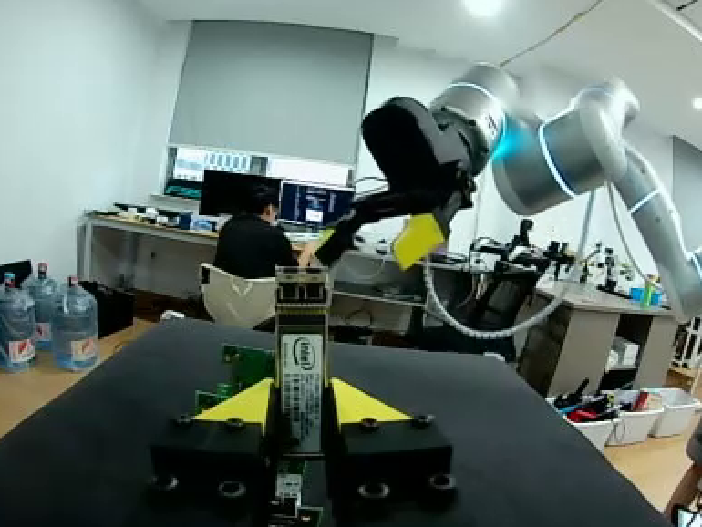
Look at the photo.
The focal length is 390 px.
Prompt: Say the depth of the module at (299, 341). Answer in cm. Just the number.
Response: 11.8

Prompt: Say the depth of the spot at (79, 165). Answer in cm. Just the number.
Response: 208.6

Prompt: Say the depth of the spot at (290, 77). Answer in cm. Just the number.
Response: 296.8

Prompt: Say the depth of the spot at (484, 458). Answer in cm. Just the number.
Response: 39.6

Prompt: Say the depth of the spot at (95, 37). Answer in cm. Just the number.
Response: 187.2

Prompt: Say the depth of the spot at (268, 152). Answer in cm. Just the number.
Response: 307.6

